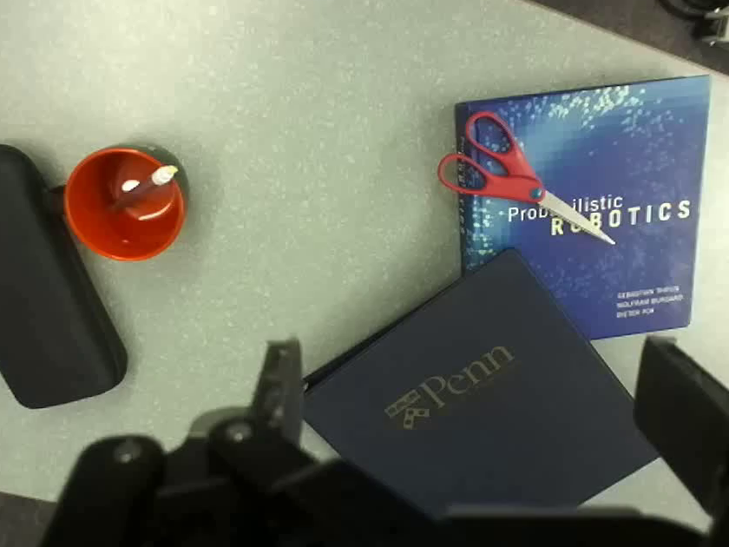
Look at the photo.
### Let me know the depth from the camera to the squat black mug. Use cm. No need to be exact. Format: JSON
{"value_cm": 53}

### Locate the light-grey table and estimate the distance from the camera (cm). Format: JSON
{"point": [298, 136], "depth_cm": 56}

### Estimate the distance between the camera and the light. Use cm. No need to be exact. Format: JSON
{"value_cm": null}

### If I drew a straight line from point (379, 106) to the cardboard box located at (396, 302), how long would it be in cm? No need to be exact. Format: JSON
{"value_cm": null}

